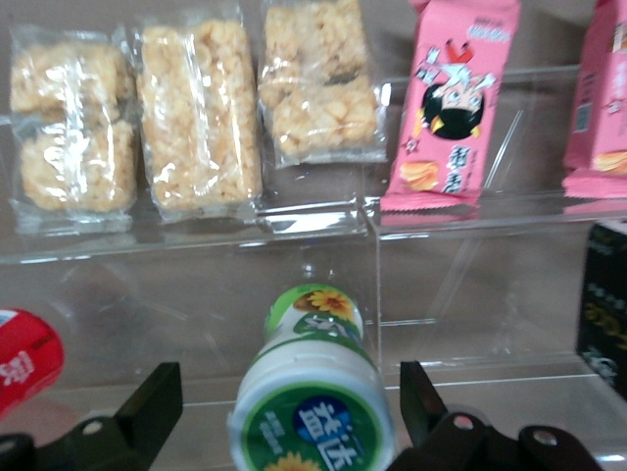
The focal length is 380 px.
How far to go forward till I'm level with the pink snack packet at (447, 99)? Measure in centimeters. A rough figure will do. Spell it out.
six centimetres

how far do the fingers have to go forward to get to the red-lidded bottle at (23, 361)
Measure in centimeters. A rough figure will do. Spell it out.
two centimetres

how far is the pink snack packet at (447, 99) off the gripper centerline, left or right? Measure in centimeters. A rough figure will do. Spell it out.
right: eight centimetres

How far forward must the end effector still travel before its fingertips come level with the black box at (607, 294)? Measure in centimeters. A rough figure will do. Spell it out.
two centimetres

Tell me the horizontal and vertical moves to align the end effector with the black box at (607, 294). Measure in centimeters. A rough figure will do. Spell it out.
right: fourteen centimetres, up: two centimetres

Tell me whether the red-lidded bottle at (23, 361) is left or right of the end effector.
left

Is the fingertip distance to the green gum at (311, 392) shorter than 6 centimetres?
yep

